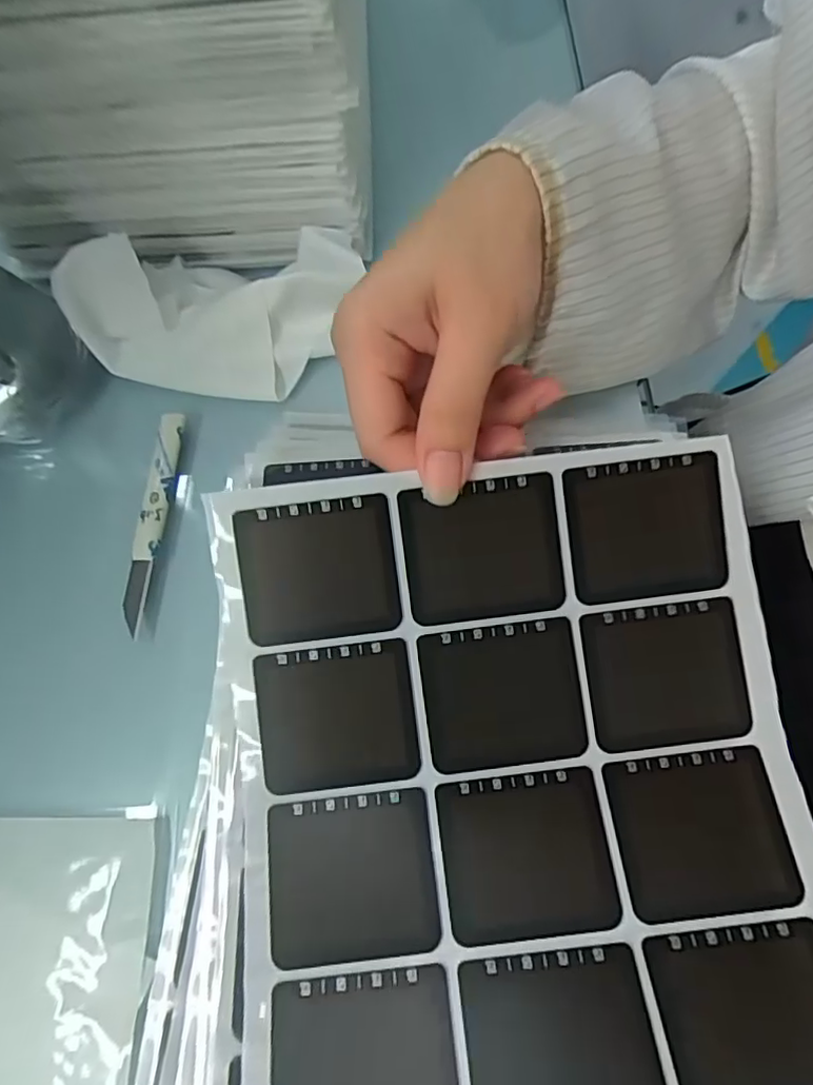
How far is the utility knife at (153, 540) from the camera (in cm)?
27.6
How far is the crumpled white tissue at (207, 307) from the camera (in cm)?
29.9
